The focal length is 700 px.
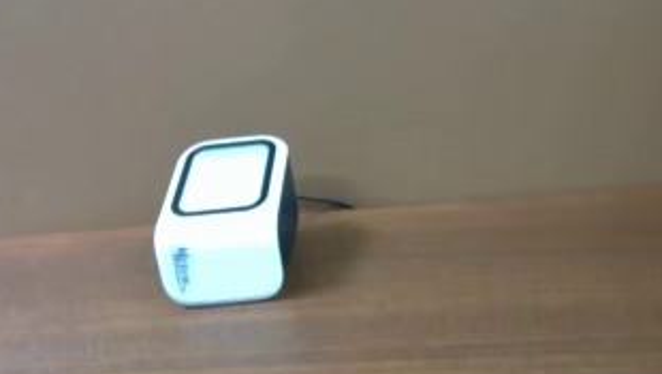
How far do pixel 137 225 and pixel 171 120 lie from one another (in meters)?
0.115

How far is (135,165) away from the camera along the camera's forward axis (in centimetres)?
67.2

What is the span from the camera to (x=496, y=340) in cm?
41.8

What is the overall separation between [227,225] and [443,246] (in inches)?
6.51

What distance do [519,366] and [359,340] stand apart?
0.108 metres

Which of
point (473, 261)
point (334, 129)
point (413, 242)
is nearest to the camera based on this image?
point (473, 261)

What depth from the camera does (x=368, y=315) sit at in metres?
0.474

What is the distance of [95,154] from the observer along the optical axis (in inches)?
26.56

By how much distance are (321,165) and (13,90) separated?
0.272 m

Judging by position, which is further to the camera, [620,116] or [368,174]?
[368,174]

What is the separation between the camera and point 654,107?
0.561 meters

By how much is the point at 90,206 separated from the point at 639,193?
0.506m

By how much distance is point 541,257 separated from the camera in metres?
0.502

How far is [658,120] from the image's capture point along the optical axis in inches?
22.22

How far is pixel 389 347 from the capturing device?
433mm

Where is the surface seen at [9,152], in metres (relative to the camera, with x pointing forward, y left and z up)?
(0.689, 0.286, 0.029)

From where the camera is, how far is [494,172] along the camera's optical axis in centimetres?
61.0

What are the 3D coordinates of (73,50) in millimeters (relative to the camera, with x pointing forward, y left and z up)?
(638, 212, 113)

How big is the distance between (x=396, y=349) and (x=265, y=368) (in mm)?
82

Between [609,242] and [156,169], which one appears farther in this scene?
[156,169]

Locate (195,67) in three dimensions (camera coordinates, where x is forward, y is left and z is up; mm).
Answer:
(624, 111, 100)

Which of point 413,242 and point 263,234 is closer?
point 263,234

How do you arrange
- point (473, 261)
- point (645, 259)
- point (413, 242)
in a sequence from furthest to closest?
point (413, 242), point (473, 261), point (645, 259)
